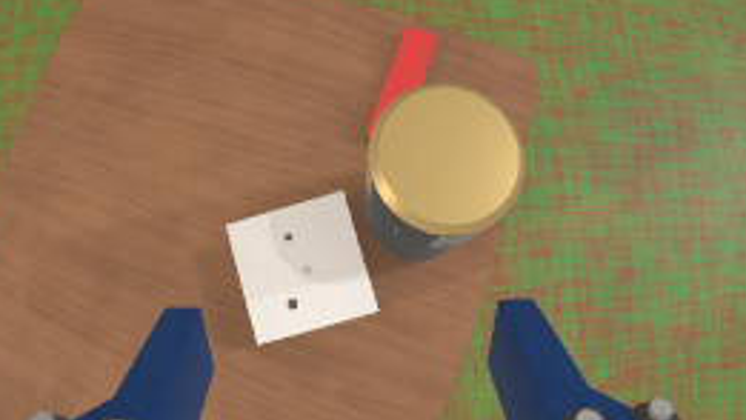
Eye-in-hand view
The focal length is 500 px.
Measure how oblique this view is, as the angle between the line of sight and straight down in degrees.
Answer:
about 11°
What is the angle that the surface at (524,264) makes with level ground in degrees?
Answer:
about 0°
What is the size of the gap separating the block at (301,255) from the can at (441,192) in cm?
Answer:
about 0.9 centimetres
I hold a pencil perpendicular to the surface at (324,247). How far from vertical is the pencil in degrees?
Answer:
about 0°
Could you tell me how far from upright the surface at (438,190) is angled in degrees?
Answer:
about 90°
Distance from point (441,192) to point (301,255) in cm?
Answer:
about 9.8 centimetres
